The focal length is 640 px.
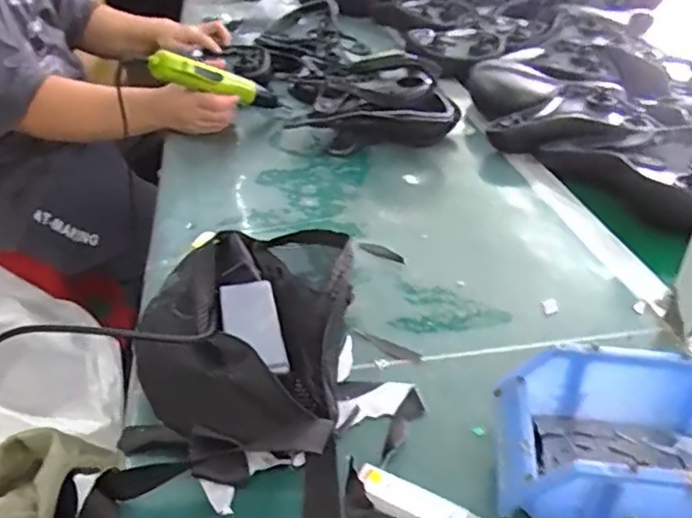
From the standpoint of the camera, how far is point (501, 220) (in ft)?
2.670

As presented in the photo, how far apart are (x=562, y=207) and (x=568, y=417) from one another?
447 mm

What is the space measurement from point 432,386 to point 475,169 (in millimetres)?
523

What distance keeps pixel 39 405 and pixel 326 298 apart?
954mm

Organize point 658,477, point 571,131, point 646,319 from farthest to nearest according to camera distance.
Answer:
point 571,131 > point 646,319 > point 658,477

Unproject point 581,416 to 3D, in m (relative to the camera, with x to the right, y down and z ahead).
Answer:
(0.186, 0.124, 0.509)

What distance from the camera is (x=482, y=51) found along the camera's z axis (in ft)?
4.442

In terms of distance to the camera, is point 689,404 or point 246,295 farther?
point 246,295

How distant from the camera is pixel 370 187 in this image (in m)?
0.895

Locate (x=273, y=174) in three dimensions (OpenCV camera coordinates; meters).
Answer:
(-0.108, -0.126, 0.942)

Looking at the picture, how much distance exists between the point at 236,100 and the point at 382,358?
643 mm

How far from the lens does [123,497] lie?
45.2 centimetres

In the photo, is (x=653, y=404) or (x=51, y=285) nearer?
(x=653, y=404)

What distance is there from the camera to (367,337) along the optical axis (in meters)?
0.610

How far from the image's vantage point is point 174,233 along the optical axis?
0.802 metres

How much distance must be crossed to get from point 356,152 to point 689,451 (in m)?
0.636

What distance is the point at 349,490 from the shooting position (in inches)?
17.75

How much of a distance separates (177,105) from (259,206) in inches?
12.99

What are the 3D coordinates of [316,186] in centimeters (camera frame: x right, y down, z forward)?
(-4.2, -10.3, 89.8)

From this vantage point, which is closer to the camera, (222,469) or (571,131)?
(222,469)

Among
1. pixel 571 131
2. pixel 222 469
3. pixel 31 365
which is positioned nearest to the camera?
pixel 222 469

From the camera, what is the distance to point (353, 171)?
0.943 metres

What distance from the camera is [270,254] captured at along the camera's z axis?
687 millimetres
